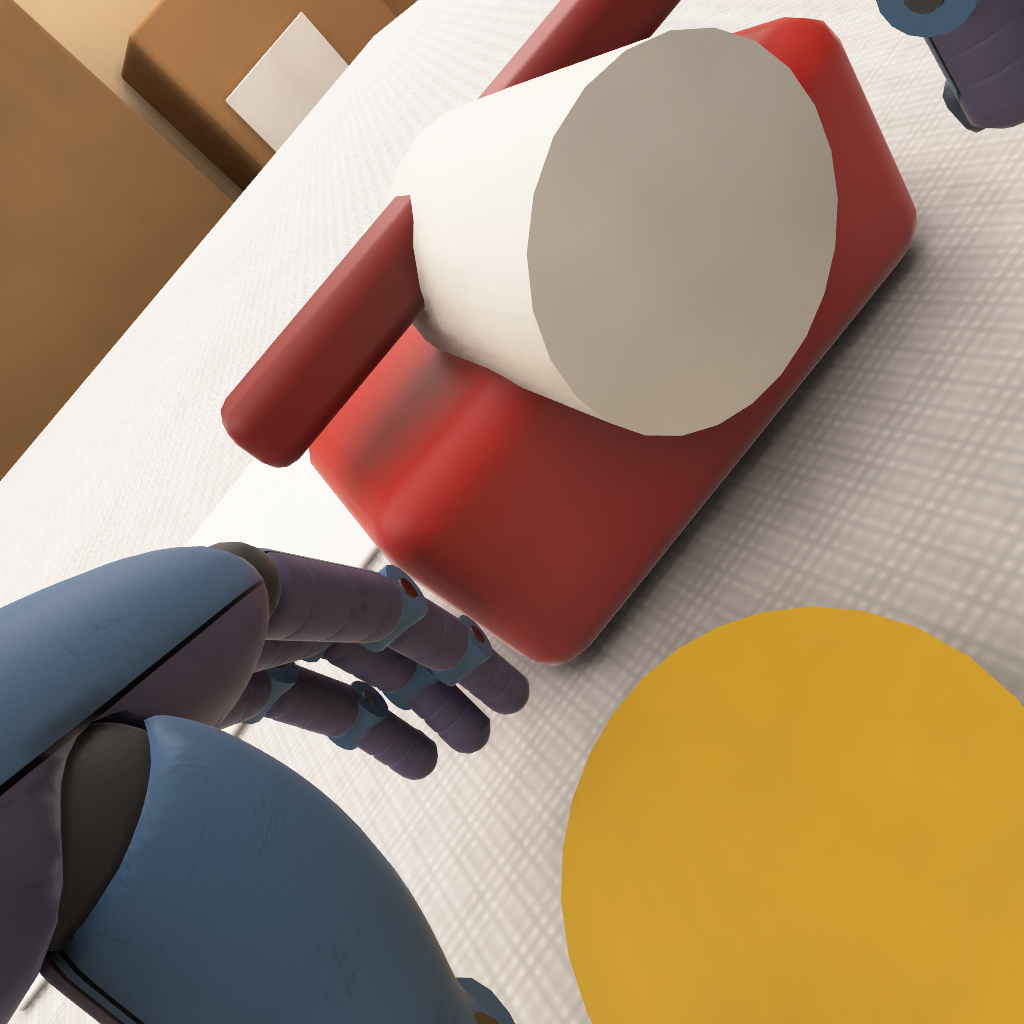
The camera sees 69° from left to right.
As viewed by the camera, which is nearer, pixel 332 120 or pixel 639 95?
pixel 639 95

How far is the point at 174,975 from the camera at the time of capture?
0.238 feet

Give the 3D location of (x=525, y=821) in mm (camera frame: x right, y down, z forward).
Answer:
(4, 103, 250)

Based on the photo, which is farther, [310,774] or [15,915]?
[310,774]

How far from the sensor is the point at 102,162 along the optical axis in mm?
2647

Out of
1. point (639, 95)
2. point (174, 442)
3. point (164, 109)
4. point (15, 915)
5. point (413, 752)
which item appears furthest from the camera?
point (164, 109)

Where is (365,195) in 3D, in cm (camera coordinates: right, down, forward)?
(-20.4, -44.0, 104.2)

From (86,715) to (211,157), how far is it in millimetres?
3915

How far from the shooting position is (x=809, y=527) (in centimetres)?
24.1

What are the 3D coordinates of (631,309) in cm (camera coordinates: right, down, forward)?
(2.8, -4.7, 17.4)

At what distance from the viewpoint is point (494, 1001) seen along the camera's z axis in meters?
0.10

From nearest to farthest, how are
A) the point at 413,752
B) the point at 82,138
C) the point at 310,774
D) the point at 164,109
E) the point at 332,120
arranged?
the point at 413,752, the point at 310,774, the point at 332,120, the point at 82,138, the point at 164,109

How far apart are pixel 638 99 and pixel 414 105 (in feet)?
3.91

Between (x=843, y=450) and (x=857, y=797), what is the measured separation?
0.436 feet

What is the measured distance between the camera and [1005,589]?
0.19m

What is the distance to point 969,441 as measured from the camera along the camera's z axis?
0.726 ft

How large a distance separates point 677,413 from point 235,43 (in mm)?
3346

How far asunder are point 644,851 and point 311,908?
4.50 inches

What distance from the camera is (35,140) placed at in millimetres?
2541

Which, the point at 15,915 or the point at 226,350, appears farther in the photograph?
the point at 226,350

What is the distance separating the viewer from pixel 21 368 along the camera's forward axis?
8.831ft

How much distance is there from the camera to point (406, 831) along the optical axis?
0.933 feet

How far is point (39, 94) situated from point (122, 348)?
43.98 inches
